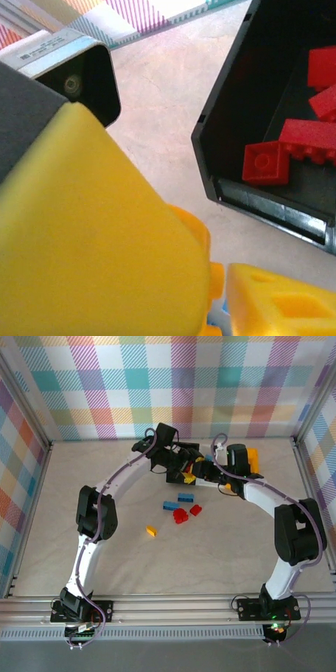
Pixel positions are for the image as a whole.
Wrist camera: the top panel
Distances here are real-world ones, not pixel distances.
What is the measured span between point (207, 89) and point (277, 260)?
216 mm

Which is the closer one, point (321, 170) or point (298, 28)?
point (321, 170)

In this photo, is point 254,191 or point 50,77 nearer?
point 50,77

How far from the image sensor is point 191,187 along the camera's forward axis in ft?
1.052

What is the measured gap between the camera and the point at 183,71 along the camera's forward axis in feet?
1.326

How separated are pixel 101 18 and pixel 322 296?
60.8 cm

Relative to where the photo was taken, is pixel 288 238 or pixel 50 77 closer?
pixel 50 77

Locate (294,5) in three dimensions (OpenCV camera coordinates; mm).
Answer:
(101, -130, 231)

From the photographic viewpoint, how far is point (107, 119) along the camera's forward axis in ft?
0.477

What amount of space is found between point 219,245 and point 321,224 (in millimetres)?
111

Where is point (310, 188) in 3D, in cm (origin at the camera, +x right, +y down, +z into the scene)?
(11.1, 1.6, 22.5)

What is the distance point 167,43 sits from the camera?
46.0 centimetres

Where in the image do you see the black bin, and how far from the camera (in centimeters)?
(225,102), 23.3 centimeters

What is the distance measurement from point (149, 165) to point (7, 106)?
0.342 metres

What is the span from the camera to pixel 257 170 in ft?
0.803

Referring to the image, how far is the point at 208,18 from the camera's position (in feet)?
1.332

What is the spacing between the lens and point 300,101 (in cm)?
25.7

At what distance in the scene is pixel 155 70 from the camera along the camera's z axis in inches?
17.95
